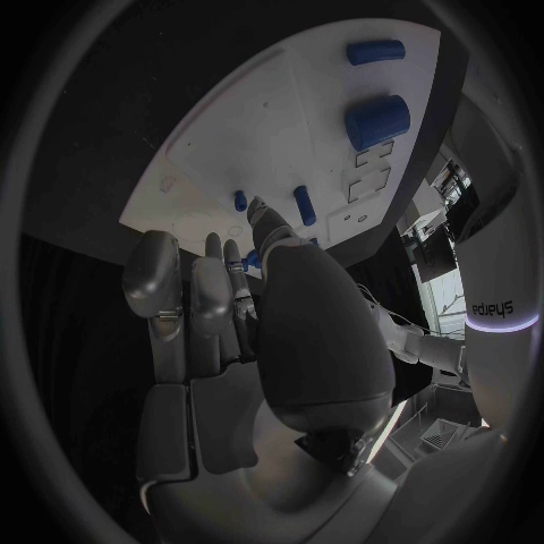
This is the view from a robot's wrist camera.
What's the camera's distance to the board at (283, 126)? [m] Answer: Around 0.100 meters.
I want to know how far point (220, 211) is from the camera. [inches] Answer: Looks like 7.2 inches.
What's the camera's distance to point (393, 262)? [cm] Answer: Somewhere near 113.2 centimeters.
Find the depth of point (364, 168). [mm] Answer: I'd estimate 150 millimeters.
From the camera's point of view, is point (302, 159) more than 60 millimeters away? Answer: yep
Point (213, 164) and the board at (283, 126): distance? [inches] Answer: approx 2.5 inches
